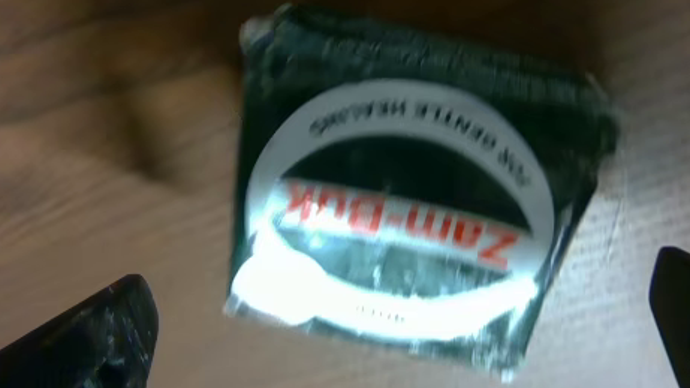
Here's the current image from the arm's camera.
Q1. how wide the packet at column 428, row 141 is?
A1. About 60 mm across.

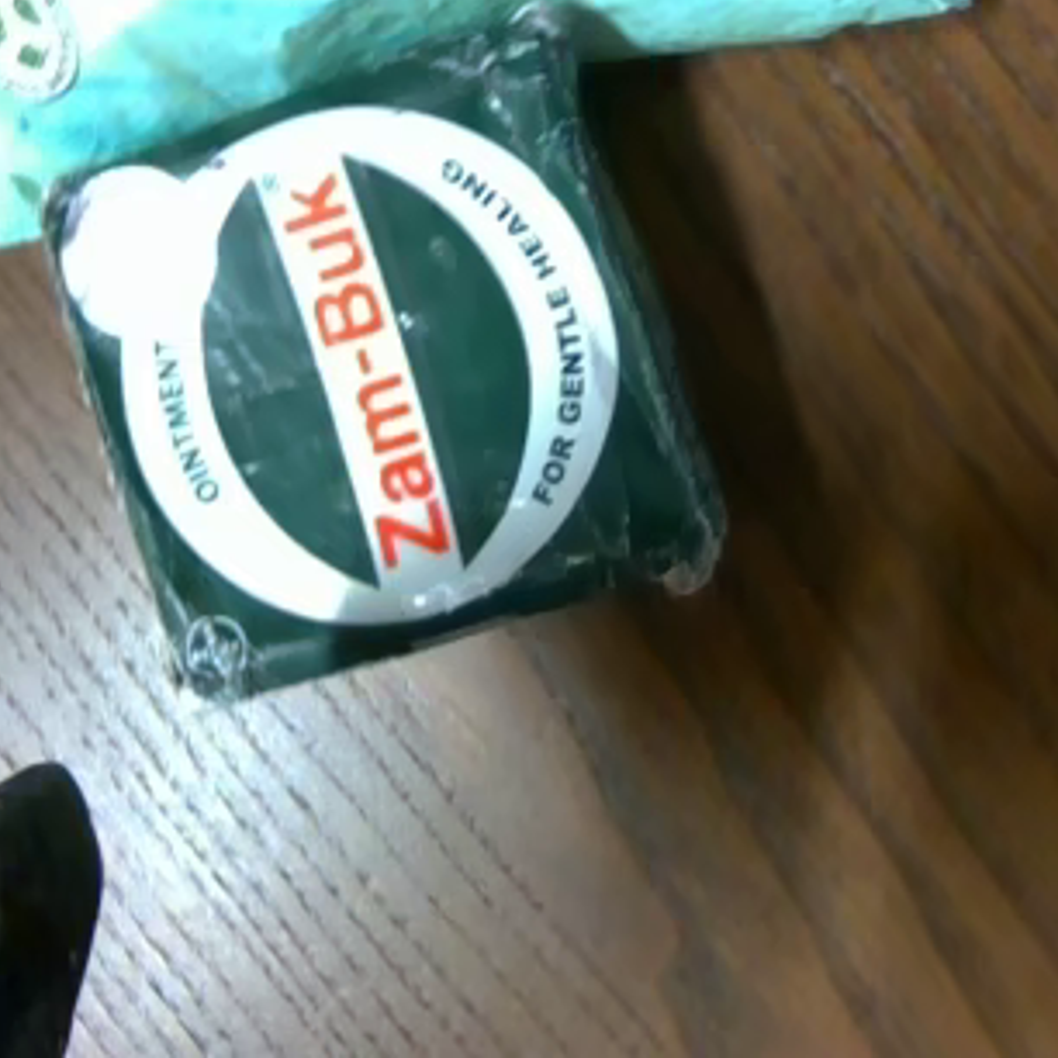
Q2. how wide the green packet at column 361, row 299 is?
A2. About 63 mm across.

